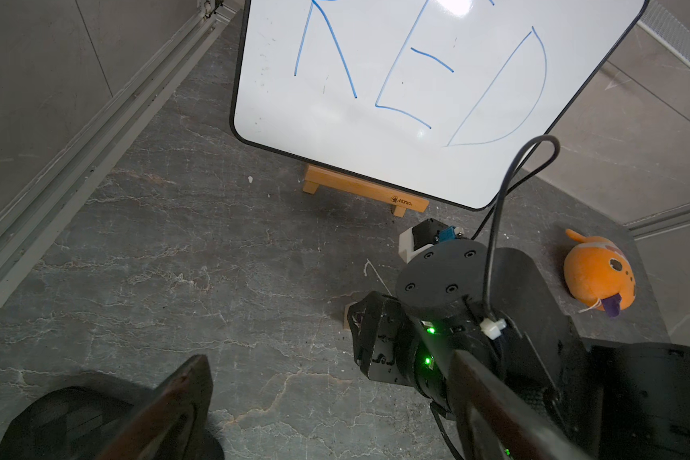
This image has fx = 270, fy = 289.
the wooden stand at x=320, y=176 side relative to gripper (left/right) = Left
remaining end effector advance to the wooden stand at x=320, y=176 = 28 cm
